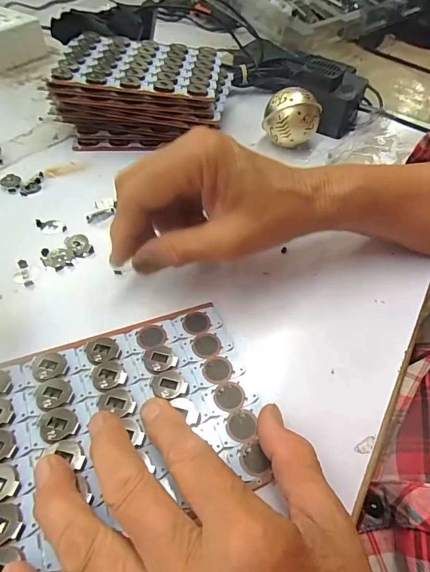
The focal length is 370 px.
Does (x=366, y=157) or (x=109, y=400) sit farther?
(x=366, y=157)

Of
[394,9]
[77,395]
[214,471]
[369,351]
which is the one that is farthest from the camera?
[394,9]

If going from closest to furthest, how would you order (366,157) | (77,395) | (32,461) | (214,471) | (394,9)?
(214,471) < (32,461) < (77,395) < (366,157) < (394,9)

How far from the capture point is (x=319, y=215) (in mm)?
232

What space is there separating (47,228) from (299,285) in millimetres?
202

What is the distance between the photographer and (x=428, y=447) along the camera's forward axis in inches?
8.84

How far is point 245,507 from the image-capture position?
13.3 cm

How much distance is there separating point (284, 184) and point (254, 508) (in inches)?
6.44

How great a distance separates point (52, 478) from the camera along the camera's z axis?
0.553 feet

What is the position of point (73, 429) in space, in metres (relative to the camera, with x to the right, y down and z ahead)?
(-0.074, 0.075, 0.198)

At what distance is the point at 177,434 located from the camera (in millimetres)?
172

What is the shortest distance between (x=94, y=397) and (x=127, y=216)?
0.104m

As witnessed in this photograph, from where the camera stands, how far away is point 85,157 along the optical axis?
0.367 meters

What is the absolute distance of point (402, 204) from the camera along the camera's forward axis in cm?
24.6

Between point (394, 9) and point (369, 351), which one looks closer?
point (369, 351)

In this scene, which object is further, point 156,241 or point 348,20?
point 348,20

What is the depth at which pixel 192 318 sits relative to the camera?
0.816ft

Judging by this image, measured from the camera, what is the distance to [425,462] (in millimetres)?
220

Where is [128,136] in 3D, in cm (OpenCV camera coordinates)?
(-8.5, -14.9, 37.8)

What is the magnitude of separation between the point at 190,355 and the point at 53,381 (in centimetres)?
7.8

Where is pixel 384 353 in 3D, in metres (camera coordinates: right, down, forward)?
(0.113, 0.045, 0.241)

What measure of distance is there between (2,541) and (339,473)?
0.159 meters

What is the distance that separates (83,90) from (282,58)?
0.264 metres
